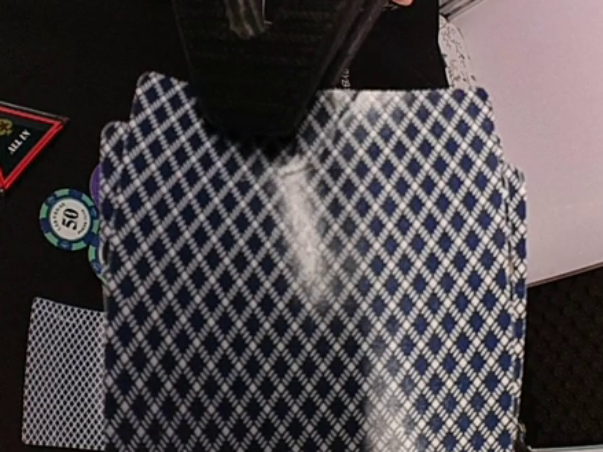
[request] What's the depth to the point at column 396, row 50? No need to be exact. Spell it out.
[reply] fifty-eight centimetres
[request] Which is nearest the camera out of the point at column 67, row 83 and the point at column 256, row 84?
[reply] the point at column 256, row 84
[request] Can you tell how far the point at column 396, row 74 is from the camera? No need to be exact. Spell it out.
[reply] fifty-six centimetres
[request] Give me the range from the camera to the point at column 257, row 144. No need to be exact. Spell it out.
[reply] seven centimetres
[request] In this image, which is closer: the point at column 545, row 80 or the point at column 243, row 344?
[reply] the point at column 243, row 344
